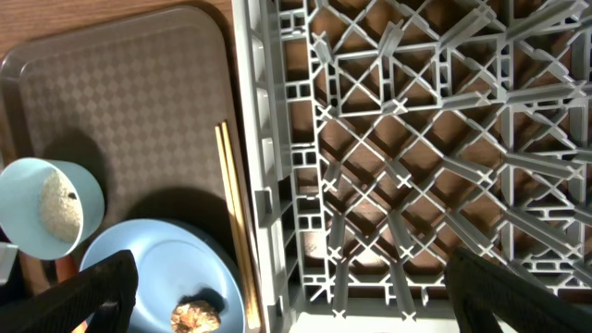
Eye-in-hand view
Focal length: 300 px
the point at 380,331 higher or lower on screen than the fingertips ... lower
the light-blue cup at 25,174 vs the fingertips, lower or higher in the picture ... higher
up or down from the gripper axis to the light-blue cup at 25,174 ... down
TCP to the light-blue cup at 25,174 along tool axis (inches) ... 9
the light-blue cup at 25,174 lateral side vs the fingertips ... left
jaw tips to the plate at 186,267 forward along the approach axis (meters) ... 0.20
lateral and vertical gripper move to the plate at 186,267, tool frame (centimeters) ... left: 13, down: 19
